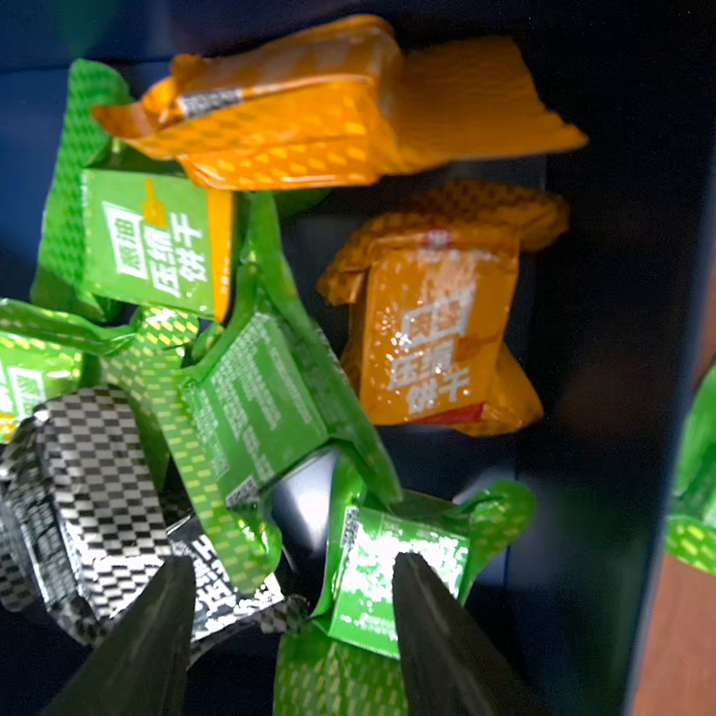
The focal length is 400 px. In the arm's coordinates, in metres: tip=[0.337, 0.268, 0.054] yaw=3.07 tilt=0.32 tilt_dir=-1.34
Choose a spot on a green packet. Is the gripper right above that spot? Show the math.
Green packet: pixel (7, 354)
Spot straight below the gripper: (315, 496)
Offset right in the image ≈ -0.084 m
Offset up in the image ≈ 0.047 m
Image right, in the arm's axes = (cos(yaw), sin(yaw)) = (cos(3.07), sin(3.07)) = (-0.997, 0.072)
Image up, in the arm's axes = (-sin(yaw), cos(yaw)) = (-0.072, -0.997)
Move = offset right × image right + offset up × image up = -0.084 × (-0.997, 0.072) + 0.047 × (-0.072, -0.997) = (0.080, -0.053) m
Target = tip + move = (0.337, 0.268) + (0.080, -0.053) = (0.417, 0.215) m
Length of the move = √(0.080² + (-0.053)²) = 0.096 m
Lined up (within 0.02 m)? 0.096 ≥ 0.02, so no
